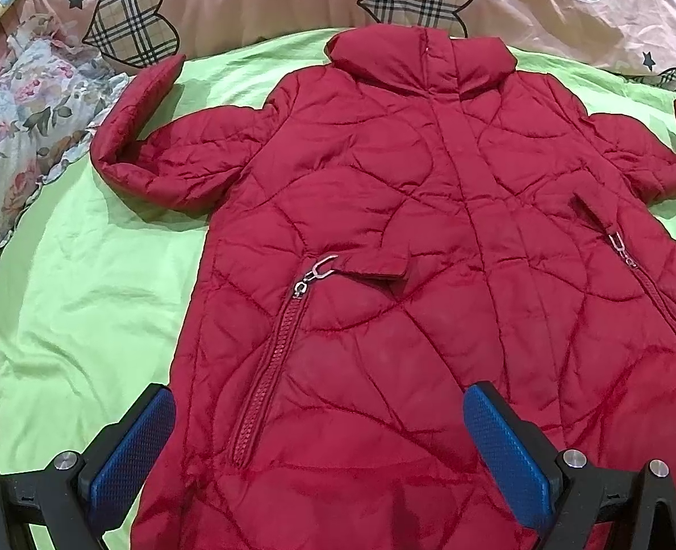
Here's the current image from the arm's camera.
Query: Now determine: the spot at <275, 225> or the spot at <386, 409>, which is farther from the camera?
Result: Looks like the spot at <275, 225>.
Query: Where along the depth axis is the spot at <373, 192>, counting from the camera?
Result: Its depth is about 34.0 cm.
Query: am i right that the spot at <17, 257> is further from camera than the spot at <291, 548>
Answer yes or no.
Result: Yes
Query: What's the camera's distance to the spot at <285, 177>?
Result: Estimated at 35.4 cm.
